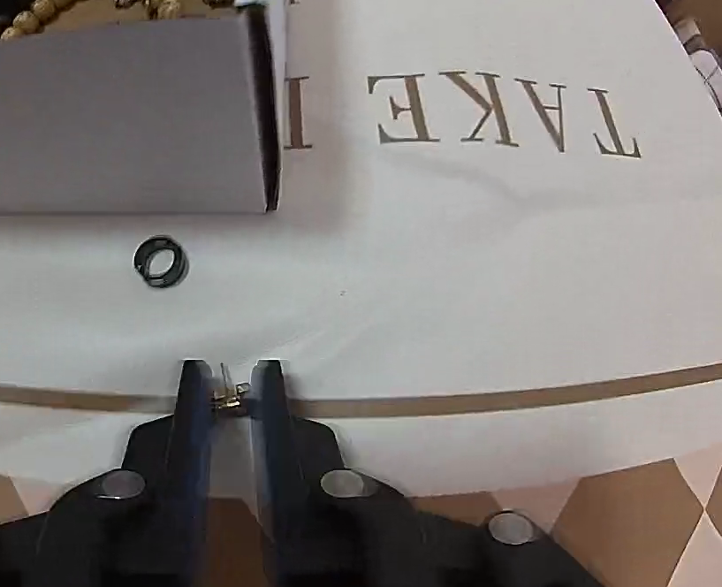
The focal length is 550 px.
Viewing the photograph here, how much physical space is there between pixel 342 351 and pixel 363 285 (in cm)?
1.8

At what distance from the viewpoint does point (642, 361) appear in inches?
5.68

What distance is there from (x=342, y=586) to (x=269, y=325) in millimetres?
74

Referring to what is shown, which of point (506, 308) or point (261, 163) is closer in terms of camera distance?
point (261, 163)

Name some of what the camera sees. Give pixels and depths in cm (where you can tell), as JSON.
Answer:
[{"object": "cardboard box", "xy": [23, 133], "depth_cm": 9.9}, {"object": "small gold earring", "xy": [231, 396], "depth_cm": 12.7}, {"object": "black ring", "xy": [157, 262]}]

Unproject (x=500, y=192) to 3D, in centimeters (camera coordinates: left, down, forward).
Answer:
(-4.2, -2.8, 15.5)

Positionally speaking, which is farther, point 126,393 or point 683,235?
point 683,235

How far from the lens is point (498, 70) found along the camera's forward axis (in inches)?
6.75

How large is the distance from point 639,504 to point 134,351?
144mm

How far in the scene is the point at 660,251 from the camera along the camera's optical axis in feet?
0.51

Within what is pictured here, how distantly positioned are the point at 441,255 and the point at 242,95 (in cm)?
7.1

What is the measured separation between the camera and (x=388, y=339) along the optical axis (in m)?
0.14

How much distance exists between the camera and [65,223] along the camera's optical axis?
0.14 meters

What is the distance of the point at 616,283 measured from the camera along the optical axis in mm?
151

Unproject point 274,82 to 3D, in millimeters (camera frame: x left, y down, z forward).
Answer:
(15, -40, 97)

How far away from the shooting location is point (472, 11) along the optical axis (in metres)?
0.18

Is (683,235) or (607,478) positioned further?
(683,235)

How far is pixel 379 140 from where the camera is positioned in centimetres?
15.6
